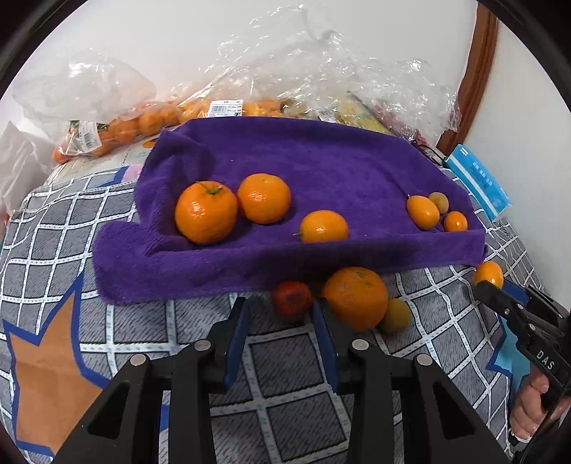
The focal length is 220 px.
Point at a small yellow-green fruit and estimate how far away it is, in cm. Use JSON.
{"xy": [396, 316], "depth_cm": 12.0}
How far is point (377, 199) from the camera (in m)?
0.215
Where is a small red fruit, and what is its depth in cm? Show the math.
Position in the image: (292, 300)
Endpoints: (273, 306), (312, 294)
Span in pixels = √((312 - 273)² + (306 - 294)²) = 41 px
Actual span ≈ 2.2 cm
Depth = focal length × actual span / span in pixels = 220 × 2.2 / 41 = 11.8 cm
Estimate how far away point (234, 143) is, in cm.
23.4
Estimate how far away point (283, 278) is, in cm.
12.4
